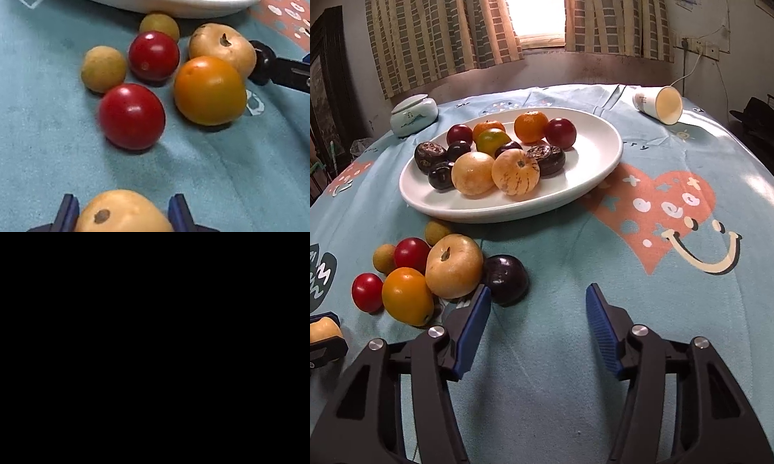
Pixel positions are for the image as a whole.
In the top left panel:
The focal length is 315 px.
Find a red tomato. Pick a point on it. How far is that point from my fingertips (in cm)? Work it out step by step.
Where the fingertips would meet: pixel (121, 203), depth ≈ 13.1 cm
Red tomato: pixel (131, 117), depth ≈ 14.3 cm
Ahead = object depth - fingertip depth = 14.3 - 13.1 = 1.2 cm
Right of the fingertips ≈ 0.4 cm
Down from the fingertips ≈ -3.7 cm
Total distance = √(ahead² + right² + down²) = √(1.2² + 0.4² + (-3.7)²) = 3.9 cm
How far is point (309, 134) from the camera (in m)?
0.192
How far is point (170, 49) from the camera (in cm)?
18.0
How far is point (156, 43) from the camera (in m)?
0.178
